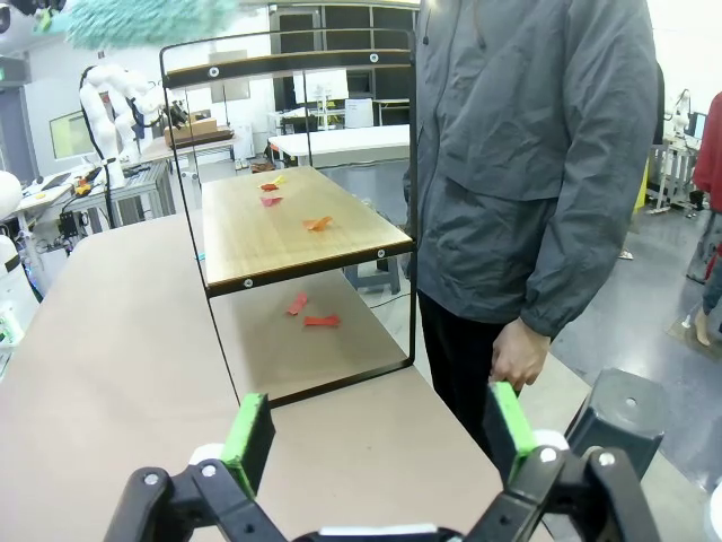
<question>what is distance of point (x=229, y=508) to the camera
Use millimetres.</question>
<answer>82 mm.</answer>
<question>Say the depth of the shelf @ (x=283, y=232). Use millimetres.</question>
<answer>435 mm.</answer>
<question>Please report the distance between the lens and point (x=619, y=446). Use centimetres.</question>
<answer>82.9 cm.</answer>
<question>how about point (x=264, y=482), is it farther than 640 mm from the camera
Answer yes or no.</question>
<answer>No.</answer>
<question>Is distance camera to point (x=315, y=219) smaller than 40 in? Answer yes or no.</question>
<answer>Yes.</answer>
